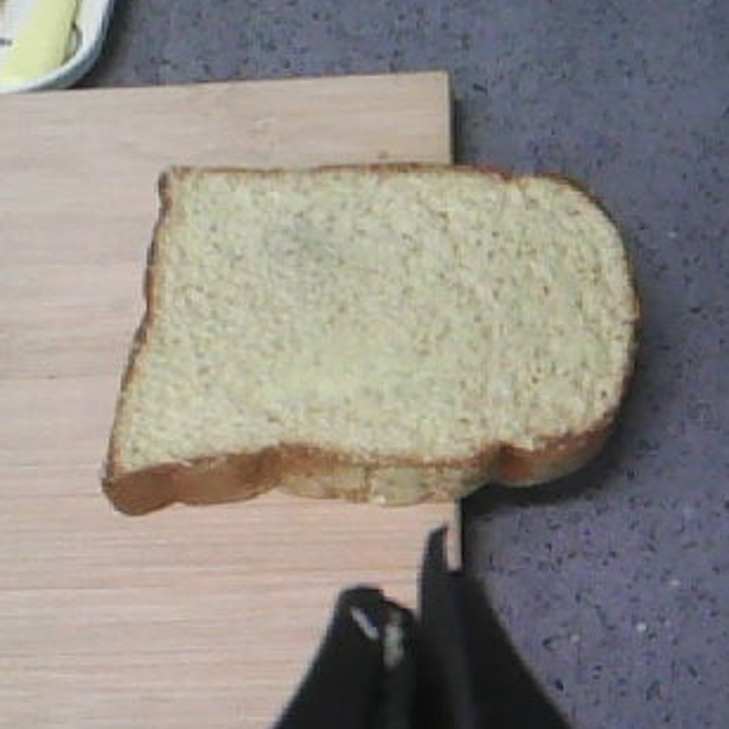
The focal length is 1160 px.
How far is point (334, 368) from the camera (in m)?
0.316
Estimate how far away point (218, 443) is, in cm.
30.4
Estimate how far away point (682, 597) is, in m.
0.303
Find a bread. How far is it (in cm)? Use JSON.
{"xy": [384, 332], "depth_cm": 32.2}
